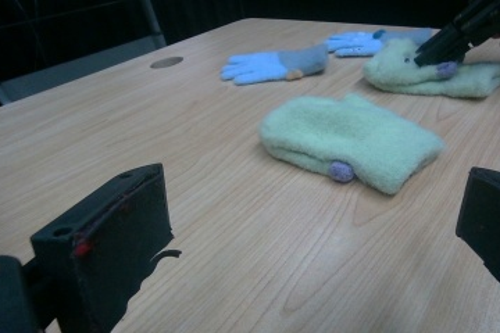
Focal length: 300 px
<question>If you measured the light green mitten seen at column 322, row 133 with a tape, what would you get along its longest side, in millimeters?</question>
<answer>109 millimeters</answer>
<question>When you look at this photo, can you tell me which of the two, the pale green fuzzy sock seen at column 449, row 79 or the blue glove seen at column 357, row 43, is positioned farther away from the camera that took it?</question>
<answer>The blue glove</answer>
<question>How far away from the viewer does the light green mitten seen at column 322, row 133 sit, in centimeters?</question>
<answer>20.3 centimeters</answer>
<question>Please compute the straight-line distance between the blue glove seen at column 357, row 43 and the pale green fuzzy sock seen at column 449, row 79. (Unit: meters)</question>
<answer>0.150 meters</answer>
